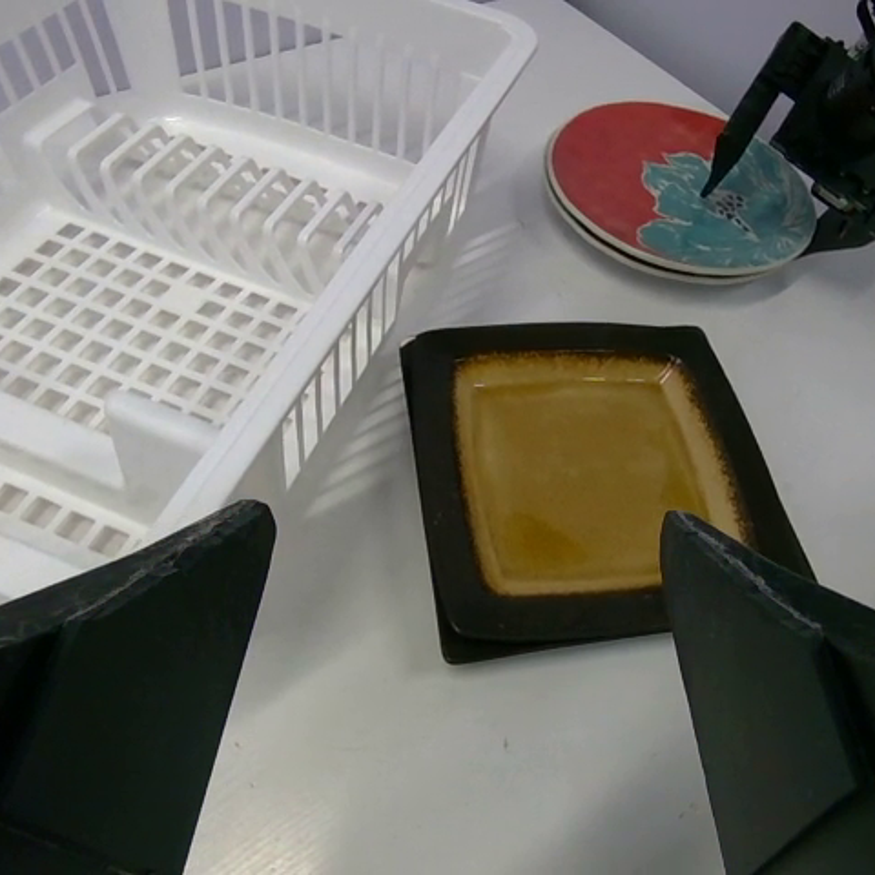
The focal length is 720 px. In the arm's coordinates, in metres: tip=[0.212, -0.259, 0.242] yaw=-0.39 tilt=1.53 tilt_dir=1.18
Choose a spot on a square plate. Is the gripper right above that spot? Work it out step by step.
Square plate: at (504, 606)
Spot straight below the gripper: (398, 771)
Gap right in the picture ≈ 0.044 m
Gap up in the picture ≈ 0.072 m
Picture right, in the arm's axes = (cos(yaw), sin(yaw)) = (cos(-0.39), sin(-0.39)) = (0.925, -0.380)
Picture up, in the arm's axes = (-sin(yaw), cos(yaw)) = (0.380, 0.925)
Move = gap right * picture right + gap up * picture up = 0.044 * (0.925, -0.380) + 0.072 * (0.380, 0.925) = (0.068, 0.050) m
New position = tip + move = (0.212, -0.259) + (0.068, 0.050) = (0.280, -0.209) m
Distance to move = sqrt(0.068^2 + 0.050^2) = 0.084 m
Lined up (within 0.02 m)? 0.084 >= 0.02, so no
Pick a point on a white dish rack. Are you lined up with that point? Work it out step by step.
White dish rack: at (175, 201)
Spot straight below the gripper: (398, 771)
Gap right in the picture ≈ -0.185 m
Gap up in the picture ≈ 0.350 m
Picture right, in the arm's axes = (cos(yaw), sin(yaw)) = (cos(-0.39), sin(-0.39)) = (0.925, -0.380)
Picture up, in the arm's axes = (-sin(yaw), cos(yaw)) = (0.380, 0.925)
Move = gap right * picture right + gap up * picture up = -0.185 * (0.925, -0.380) + 0.350 * (0.380, 0.925) = (-0.038, 0.394) m
New position = tip + move = (0.212, -0.259) + (-0.038, 0.394) = (0.174, 0.135) m
Distance to move = sqrt((-0.038)^2 + 0.394^2) = 0.396 m
Lined up (within 0.02 m)? 0.396 >= 0.02, so no
